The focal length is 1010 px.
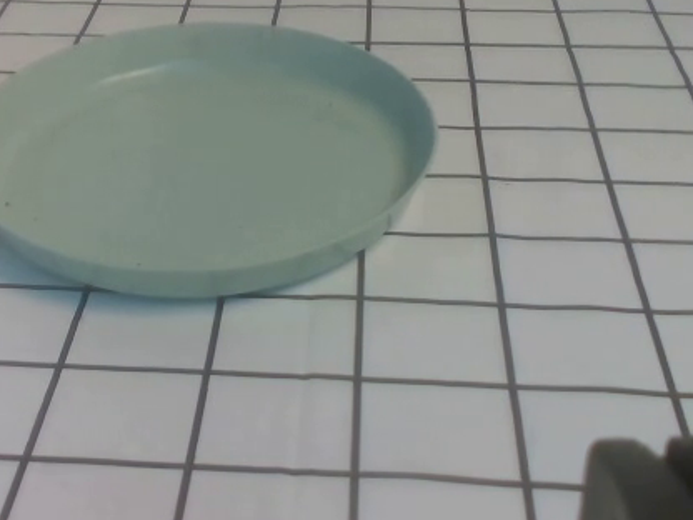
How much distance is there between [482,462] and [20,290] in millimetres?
175

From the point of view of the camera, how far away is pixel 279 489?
291mm

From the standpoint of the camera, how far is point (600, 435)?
0.313 m

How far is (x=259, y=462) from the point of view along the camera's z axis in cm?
29.9

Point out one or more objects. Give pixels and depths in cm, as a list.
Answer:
- blue-green plate (192, 150): 43.0 cm

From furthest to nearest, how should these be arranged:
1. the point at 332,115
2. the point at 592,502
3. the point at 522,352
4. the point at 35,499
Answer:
the point at 332,115
the point at 522,352
the point at 35,499
the point at 592,502

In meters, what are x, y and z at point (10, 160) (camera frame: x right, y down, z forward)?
(-0.139, -0.041, 0.416)

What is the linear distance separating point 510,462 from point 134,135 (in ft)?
0.741

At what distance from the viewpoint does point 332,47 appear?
47.5 centimetres

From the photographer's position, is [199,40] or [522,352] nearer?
[522,352]

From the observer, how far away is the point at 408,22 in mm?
541

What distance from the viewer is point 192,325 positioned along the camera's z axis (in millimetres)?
347

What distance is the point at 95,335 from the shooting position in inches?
13.43

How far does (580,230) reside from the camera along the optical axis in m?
0.398

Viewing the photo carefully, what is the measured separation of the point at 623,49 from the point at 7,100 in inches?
11.66

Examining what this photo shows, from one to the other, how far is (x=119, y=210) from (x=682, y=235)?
0.710 feet

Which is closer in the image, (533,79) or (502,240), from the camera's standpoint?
(502,240)

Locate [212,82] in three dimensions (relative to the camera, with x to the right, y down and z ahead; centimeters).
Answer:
(-6.3, -8.3, 47.6)
